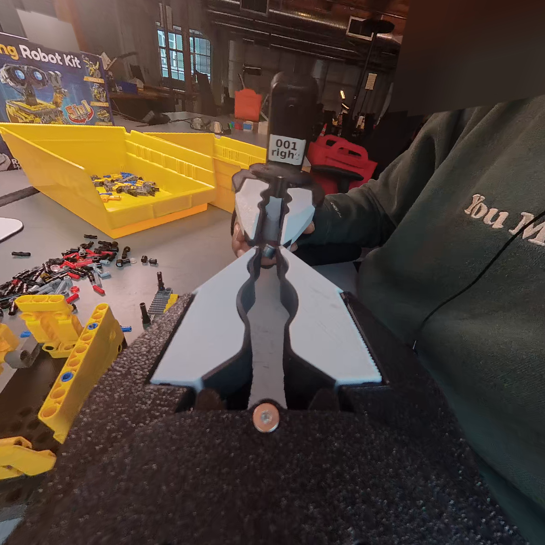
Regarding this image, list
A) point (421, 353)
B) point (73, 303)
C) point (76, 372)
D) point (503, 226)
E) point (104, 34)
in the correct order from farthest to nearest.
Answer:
point (104, 34)
point (73, 303)
point (421, 353)
point (503, 226)
point (76, 372)

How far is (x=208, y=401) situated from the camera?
58mm

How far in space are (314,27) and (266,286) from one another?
651.1 cm

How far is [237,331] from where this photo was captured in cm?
7.8

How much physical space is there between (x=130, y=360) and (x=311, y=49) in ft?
21.912

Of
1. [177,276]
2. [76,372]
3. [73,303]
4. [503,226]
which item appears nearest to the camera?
[76,372]

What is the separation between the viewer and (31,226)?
0.334m

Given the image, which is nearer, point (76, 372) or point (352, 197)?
point (76, 372)

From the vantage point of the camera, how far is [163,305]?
0.249 metres

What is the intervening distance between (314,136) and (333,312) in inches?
171.07

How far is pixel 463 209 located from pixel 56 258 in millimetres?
453

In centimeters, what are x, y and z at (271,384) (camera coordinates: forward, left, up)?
(20.4, 0.1, -10.0)

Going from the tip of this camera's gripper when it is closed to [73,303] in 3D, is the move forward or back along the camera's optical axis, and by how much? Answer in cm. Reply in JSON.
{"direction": "forward", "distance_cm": 7.8}

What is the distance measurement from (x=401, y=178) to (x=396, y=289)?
0.185m

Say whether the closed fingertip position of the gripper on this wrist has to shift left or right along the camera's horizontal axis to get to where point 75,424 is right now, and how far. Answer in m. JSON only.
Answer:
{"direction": "left", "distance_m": 0.048}

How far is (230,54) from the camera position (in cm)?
459.9

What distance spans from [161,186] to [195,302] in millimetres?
525

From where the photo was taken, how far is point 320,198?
21.6cm

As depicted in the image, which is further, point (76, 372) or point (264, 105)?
point (264, 105)

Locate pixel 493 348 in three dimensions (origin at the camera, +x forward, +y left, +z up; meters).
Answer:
(0.158, -0.153, -0.053)

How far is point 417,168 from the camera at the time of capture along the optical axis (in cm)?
32.0

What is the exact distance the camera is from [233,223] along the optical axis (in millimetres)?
238

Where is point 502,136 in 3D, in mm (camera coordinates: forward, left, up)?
(205, -206, 122)

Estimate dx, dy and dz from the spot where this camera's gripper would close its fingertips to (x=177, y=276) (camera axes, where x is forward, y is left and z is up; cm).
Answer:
(14.8, 12.5, -1.9)

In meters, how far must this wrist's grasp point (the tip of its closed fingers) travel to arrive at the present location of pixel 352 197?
0.300

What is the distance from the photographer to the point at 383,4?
14.133ft

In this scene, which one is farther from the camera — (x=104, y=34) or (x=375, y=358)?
(x=104, y=34)
